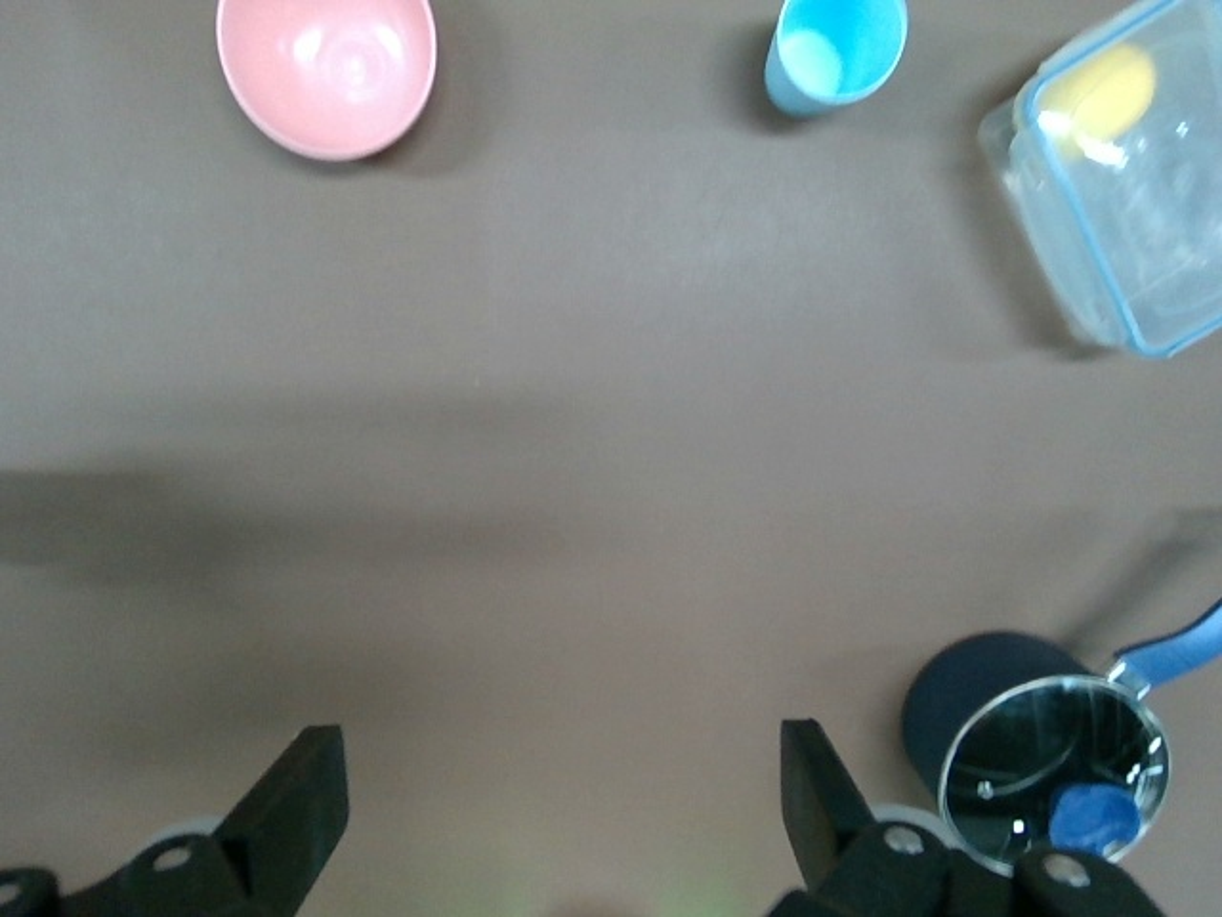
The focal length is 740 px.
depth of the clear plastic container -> The camera is 0.478 m from the clear plastic container.
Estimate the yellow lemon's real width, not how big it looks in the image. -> About 0.076 m across.
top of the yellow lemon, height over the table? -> It reaches 0.062 m.
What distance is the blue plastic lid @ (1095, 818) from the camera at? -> About 0.540 m from the camera.
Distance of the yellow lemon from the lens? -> I'd estimate 0.466 m.
